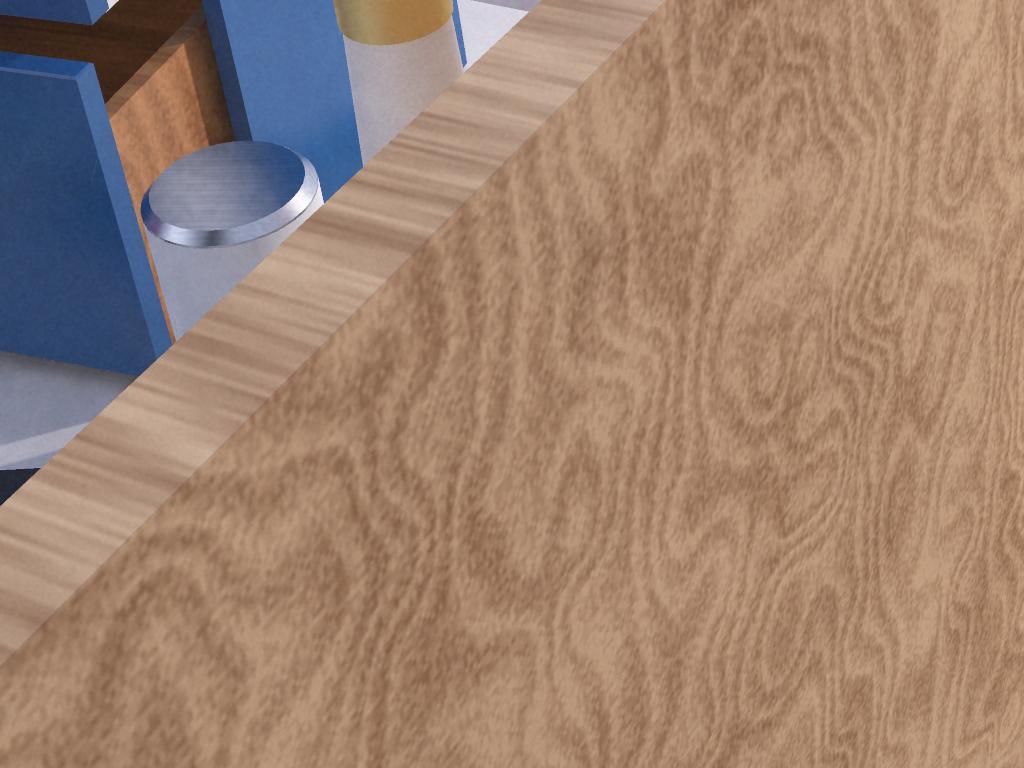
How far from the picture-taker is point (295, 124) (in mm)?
971

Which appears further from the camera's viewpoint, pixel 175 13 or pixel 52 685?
pixel 175 13

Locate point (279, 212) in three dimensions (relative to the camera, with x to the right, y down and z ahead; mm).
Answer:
(-83, -61, 816)

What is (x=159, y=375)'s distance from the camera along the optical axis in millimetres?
314

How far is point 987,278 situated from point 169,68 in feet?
1.441

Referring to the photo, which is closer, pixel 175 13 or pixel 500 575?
pixel 500 575

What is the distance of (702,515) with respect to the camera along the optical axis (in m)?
0.443

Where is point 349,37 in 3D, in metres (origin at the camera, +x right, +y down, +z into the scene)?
(-0.041, -0.088, 0.577)

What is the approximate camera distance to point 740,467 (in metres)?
0.453

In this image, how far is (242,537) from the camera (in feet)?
1.018

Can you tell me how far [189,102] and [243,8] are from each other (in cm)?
4.4

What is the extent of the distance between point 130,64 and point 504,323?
778 mm

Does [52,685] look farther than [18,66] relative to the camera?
No

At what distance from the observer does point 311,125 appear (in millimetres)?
984

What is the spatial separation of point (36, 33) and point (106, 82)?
41 mm

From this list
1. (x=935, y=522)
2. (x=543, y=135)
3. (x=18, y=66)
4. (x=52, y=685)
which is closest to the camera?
(x=52, y=685)

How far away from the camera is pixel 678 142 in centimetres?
39.4

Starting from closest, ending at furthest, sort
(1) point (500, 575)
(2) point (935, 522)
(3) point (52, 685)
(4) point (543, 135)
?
(3) point (52, 685), (4) point (543, 135), (1) point (500, 575), (2) point (935, 522)

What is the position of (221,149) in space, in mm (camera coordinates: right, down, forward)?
(-109, -88, 852)

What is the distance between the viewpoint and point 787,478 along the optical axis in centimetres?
47.6

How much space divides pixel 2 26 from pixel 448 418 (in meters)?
0.826

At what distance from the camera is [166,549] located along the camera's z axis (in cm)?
29.6

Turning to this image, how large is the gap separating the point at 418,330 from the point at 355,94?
265 mm
